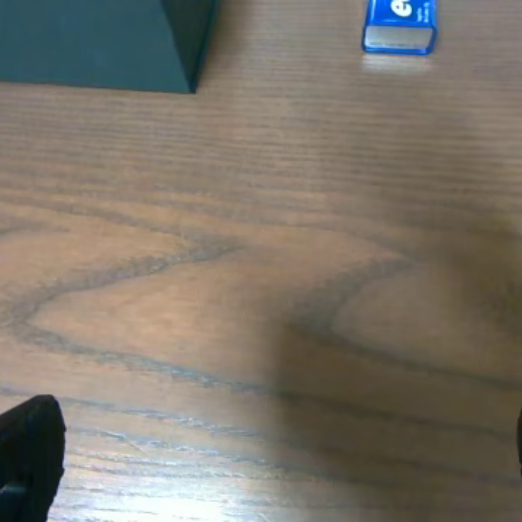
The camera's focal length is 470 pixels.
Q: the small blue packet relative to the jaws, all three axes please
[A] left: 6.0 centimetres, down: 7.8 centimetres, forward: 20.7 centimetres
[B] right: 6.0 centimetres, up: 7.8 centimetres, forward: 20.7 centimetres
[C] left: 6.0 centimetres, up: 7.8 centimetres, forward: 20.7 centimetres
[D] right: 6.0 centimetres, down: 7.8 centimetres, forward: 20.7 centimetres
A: [B] right: 6.0 centimetres, up: 7.8 centimetres, forward: 20.7 centimetres
